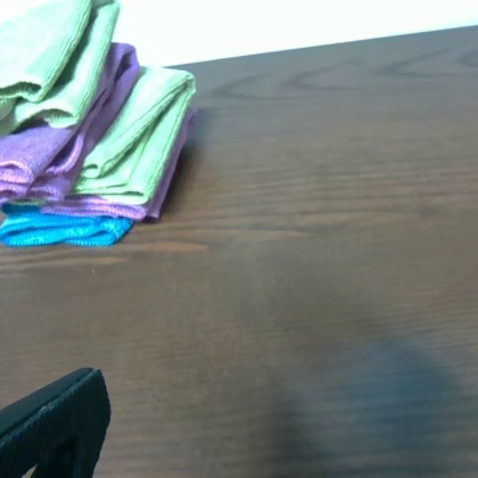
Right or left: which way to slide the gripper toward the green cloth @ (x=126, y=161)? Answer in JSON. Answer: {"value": "left"}
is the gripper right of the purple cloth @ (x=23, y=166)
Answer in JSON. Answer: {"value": true}
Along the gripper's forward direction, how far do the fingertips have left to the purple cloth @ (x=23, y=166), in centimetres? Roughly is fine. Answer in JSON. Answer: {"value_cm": 19}
